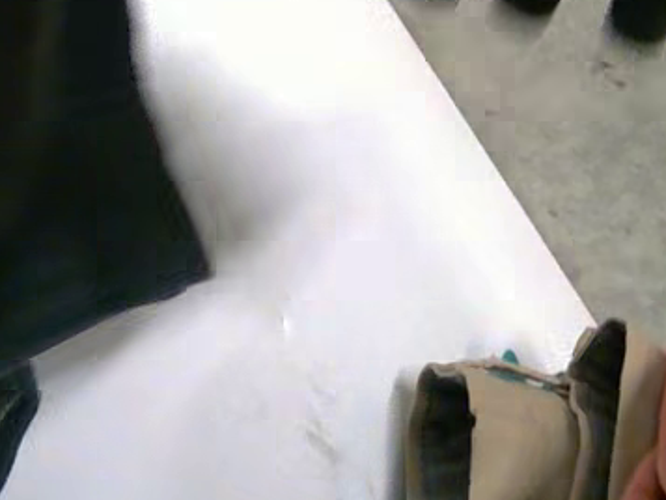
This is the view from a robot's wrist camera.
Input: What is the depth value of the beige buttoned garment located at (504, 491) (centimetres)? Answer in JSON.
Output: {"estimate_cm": 21.6}
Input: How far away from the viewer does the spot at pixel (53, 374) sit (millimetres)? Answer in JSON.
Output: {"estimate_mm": 168}
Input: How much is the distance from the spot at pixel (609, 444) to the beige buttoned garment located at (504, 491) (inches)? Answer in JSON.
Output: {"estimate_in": 1.4}
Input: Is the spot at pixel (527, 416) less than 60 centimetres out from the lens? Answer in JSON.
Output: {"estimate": true}
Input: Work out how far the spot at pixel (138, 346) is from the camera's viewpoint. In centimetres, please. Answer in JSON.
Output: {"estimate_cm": 19.2}
